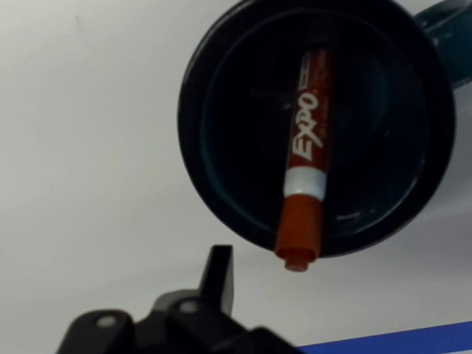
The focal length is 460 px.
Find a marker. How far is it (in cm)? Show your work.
Pixel: (306, 159)
Edge pixels: (287, 158), (328, 162)
Size in pixels = √((328 − 287)² + (162 − 158)²) = 41 px
True size ≈ 1.7 cm
Depth = focal length × true size / size in pixels = 460 × 1.7 / 41 = 19.1 cm
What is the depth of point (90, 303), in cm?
32.3
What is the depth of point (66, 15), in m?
0.245
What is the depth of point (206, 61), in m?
0.164
